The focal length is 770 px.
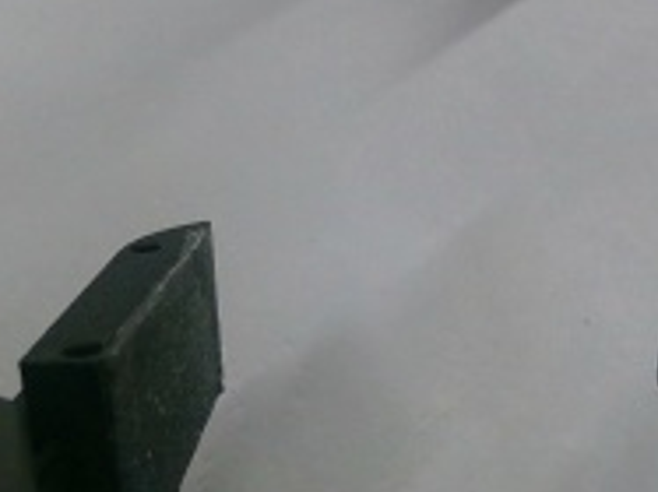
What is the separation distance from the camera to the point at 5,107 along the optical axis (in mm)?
155

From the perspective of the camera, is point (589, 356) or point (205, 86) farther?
point (205, 86)

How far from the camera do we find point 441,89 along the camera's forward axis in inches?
6.53

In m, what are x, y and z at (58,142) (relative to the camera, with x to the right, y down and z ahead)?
(-0.051, -0.020, 0.152)

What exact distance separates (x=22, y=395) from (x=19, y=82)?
99 mm

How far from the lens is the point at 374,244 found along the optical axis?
0.147m

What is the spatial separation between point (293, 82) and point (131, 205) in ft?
0.141

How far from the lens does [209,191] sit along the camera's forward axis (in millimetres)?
150

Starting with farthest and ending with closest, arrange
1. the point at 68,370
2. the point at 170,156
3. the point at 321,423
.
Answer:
the point at 170,156 > the point at 321,423 > the point at 68,370

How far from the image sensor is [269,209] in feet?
0.489

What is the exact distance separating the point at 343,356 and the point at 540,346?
37 millimetres

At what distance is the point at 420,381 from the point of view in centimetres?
13.5

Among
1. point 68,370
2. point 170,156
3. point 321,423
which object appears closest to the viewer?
point 68,370

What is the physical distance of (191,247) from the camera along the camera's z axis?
0.323ft

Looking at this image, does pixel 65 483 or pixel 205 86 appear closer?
pixel 65 483

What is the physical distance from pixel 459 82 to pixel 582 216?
0.040 meters

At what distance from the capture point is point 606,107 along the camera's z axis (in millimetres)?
167

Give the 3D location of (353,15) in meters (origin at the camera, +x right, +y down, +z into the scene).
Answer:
(0.006, -0.051, 0.173)

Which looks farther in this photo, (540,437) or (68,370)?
(540,437)

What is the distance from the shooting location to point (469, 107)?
0.164 m

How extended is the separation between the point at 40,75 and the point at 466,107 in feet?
0.284

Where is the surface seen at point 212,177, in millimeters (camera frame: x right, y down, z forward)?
(-22, -13, 151)

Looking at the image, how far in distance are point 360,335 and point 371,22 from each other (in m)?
0.074
